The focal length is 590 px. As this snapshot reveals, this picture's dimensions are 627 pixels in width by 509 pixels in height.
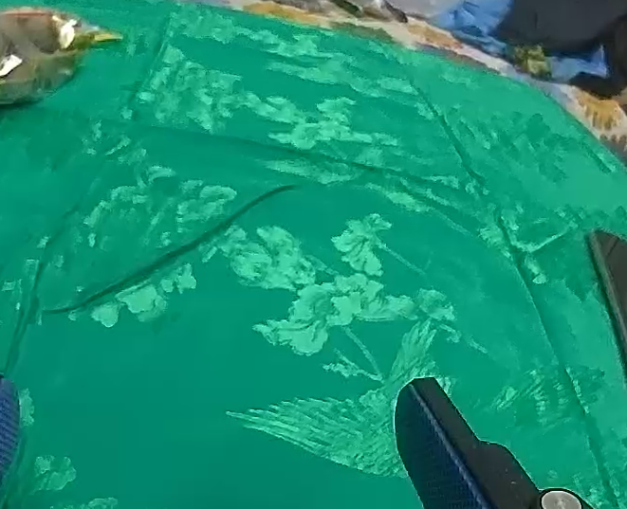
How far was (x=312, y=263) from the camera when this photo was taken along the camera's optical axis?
10.97 inches

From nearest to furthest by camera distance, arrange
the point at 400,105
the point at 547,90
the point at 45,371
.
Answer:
the point at 45,371 < the point at 400,105 < the point at 547,90

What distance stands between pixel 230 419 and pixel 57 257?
0.344 ft

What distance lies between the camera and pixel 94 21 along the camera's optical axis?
489 millimetres

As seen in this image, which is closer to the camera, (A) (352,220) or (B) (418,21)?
(A) (352,220)

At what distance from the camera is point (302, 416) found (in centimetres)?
20.3

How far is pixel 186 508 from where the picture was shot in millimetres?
161

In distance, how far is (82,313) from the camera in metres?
0.211

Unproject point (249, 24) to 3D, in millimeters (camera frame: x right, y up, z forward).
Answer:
(-63, 249, 596)

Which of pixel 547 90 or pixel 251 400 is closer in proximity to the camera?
pixel 251 400

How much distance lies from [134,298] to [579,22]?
4.210ft

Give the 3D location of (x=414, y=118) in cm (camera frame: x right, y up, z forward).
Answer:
(8.7, 11.2, 48.1)

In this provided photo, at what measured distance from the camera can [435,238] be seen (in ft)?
1.081

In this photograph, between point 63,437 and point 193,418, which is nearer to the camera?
point 63,437

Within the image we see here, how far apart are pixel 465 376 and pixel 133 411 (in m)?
0.138

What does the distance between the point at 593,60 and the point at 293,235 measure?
119.8 centimetres

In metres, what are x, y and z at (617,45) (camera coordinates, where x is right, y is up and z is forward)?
(0.725, 0.459, 1.161)

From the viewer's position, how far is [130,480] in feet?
0.535

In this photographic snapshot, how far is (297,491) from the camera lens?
17.8cm

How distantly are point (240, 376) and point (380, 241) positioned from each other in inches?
5.10

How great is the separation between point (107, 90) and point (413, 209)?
0.220m

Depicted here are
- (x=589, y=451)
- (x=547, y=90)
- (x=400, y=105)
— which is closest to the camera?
(x=589, y=451)

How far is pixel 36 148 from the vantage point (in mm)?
294
